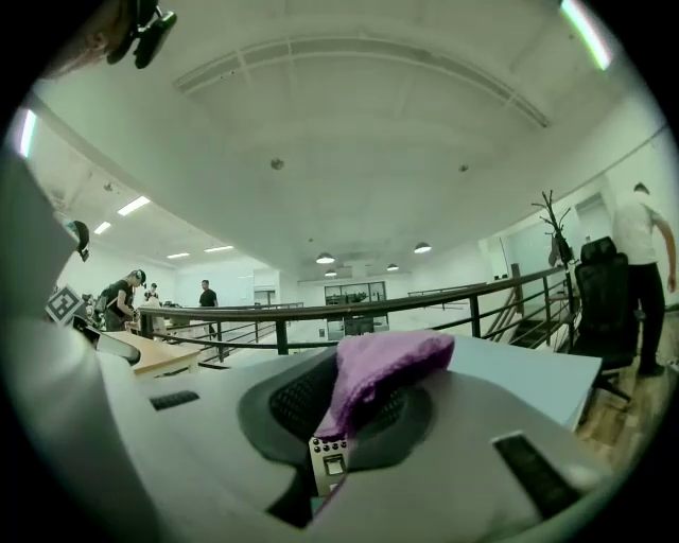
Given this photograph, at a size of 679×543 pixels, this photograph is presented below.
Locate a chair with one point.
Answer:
(605, 300)

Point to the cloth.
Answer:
[382, 366]

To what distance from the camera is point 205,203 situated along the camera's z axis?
5.892ft

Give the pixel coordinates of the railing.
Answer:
(193, 314)

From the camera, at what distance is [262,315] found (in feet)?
3.025

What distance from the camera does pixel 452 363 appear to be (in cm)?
50.6
